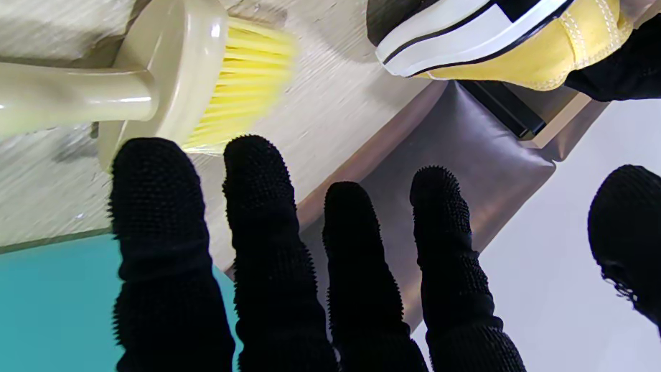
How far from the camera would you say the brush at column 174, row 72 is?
About 0.147 meters from the camera.
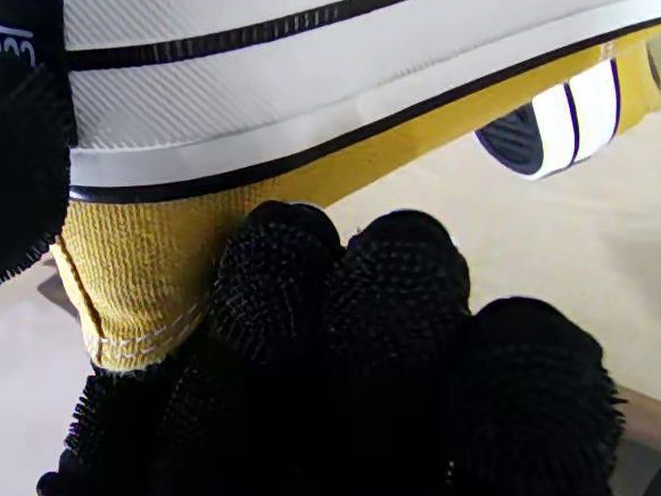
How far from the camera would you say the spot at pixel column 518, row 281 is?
About 0.522 meters from the camera.
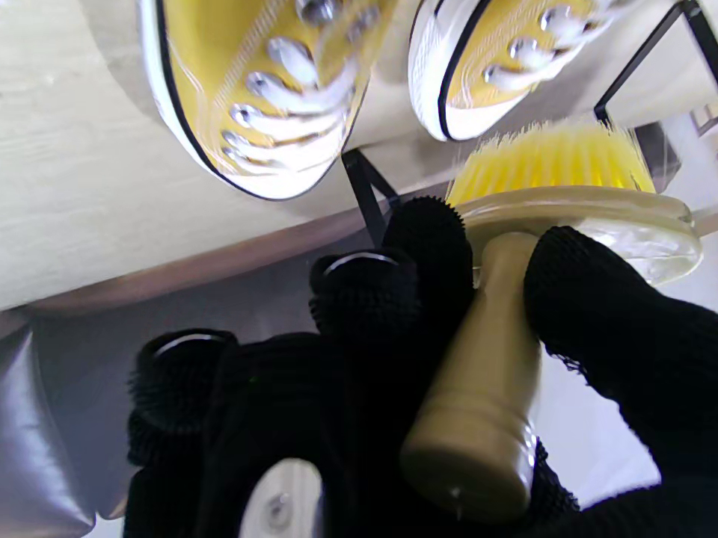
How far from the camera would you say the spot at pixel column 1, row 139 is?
About 0.181 meters from the camera.
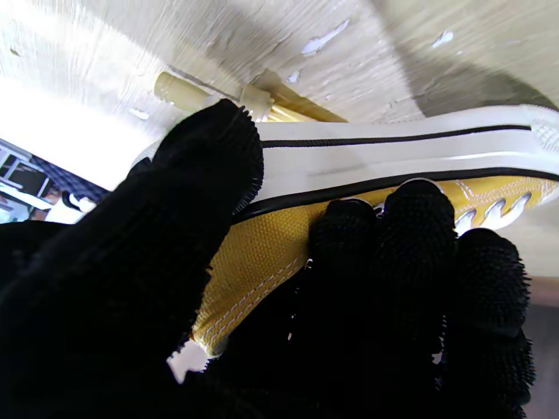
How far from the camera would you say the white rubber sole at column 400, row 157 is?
About 0.135 meters from the camera.
